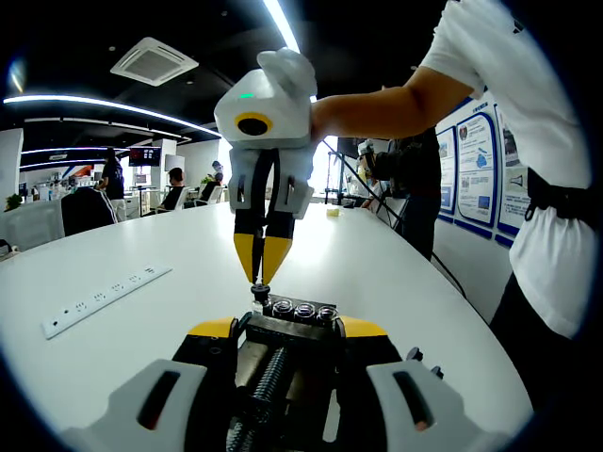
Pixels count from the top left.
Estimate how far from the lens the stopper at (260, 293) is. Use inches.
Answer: 7.0 in
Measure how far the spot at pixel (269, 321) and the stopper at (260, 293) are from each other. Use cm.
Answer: 2.8 cm
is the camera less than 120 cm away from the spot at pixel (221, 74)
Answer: no
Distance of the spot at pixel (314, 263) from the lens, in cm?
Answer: 42.6 cm
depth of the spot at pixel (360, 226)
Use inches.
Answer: 33.8 in
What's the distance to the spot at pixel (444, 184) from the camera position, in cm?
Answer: 200.3 cm
